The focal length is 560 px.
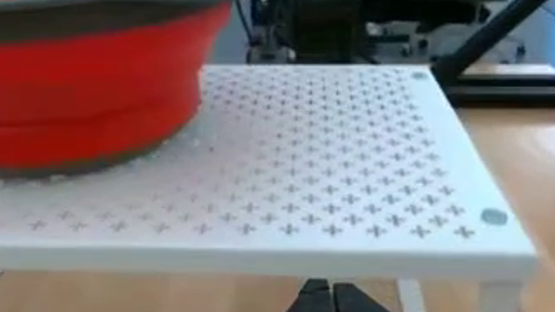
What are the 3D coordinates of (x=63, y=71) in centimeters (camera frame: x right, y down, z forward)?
(-7.7, -3.0, 20.4)

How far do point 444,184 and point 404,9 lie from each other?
0.920m

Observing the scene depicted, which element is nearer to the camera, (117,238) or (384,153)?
(117,238)

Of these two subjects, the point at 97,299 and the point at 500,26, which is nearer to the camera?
the point at 97,299

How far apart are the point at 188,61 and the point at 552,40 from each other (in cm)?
365.9

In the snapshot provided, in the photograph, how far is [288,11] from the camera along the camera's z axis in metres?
0.663

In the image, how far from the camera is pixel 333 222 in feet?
0.694

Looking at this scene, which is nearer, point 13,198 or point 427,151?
point 13,198

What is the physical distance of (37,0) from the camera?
0.181 meters

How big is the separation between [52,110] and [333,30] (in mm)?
495

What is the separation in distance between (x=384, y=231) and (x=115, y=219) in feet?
0.339

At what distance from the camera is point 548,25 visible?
11.951ft

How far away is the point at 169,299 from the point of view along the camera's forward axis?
0.381m

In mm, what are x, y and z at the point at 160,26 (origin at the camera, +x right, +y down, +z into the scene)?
(-43, -48, 213)

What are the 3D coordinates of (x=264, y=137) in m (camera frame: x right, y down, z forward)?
(-0.007, -0.009, 0.285)

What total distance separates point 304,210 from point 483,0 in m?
0.932

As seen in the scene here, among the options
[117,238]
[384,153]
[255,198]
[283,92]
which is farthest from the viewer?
[283,92]

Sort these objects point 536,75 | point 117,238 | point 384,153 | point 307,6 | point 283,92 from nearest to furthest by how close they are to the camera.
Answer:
point 117,238, point 384,153, point 283,92, point 307,6, point 536,75

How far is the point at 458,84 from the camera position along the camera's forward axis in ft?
2.364

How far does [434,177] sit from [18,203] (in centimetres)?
17.6

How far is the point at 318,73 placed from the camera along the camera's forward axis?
0.377m

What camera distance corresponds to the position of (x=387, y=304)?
1.215ft

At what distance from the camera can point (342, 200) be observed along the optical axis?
0.745ft
